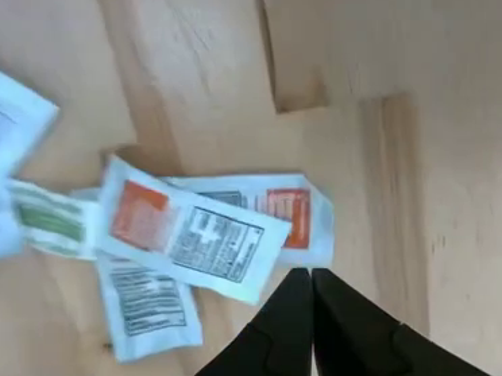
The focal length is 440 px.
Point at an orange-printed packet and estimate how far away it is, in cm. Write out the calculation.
Position in the image: (209, 244)
Edges: (99, 200), (273, 266)
Size in the image = √((273 - 99)² + (266 - 200)²) = 186 px
Actual size ≈ 6.2 cm
Depth = focal length × actual size / size in the image = 440 × 6.2 / 186 = 14.7 cm
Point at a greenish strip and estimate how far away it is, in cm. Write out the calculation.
Position in the image: (39, 218)
Edges: (18, 212), (83, 231)
Size in the image = √((83 - 18)² + (231 - 212)²) = 68 px
Actual size ≈ 2.1 cm
Depth = focal length × actual size / size in the image = 440 × 2.1 / 68 = 13.6 cm
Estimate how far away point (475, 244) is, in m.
0.16
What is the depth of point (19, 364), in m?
0.17
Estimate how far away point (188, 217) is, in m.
0.15
